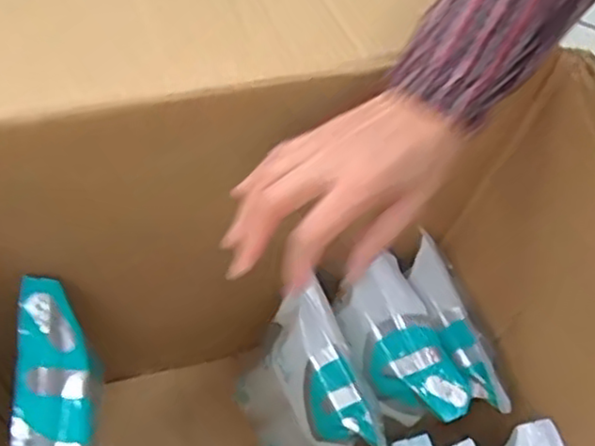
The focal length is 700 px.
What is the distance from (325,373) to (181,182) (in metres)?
0.25

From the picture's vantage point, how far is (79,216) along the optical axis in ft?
1.81

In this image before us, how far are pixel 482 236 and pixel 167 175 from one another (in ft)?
1.02

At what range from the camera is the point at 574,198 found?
0.57 metres

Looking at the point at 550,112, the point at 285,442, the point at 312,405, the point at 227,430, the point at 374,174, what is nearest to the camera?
the point at 374,174

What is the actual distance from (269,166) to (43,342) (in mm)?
269

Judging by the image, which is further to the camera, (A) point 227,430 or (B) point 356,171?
(A) point 227,430

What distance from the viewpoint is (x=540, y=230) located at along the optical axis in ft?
2.00

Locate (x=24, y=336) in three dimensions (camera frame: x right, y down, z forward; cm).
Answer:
(-23.1, 9.6, 56.9)

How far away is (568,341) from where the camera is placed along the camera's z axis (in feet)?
2.01

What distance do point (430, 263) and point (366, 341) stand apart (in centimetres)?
10.5

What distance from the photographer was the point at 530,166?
0.60 meters

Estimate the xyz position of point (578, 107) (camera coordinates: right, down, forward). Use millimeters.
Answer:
(204, -84, 541)

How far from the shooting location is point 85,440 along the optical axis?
1.850ft

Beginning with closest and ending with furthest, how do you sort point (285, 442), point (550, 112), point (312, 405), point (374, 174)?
point (374, 174) → point (550, 112) → point (312, 405) → point (285, 442)

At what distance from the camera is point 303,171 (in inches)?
17.13

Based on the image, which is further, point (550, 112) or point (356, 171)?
point (550, 112)

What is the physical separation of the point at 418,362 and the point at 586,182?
0.23 metres

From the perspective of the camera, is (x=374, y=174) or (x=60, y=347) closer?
(x=374, y=174)

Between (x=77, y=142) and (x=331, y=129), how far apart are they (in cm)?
17.4

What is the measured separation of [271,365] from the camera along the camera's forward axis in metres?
0.75

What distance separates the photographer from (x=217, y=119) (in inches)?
19.69

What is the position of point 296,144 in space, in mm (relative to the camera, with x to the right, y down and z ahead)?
(-2, -51, 462)
